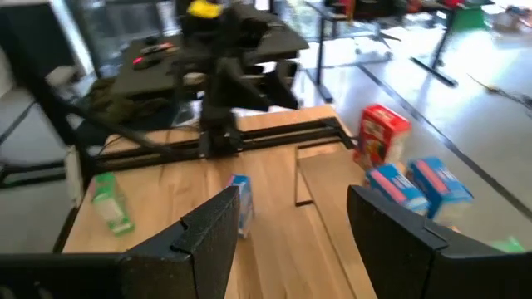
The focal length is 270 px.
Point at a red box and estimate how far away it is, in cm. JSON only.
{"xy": [385, 127], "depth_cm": 43.8}
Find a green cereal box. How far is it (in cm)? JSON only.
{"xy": [110, 198], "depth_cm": 53.1}
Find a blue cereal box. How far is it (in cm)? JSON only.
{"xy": [385, 181], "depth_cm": 33.4}
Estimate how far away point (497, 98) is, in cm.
264.3
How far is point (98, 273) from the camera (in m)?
0.035
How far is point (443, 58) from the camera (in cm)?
343.5
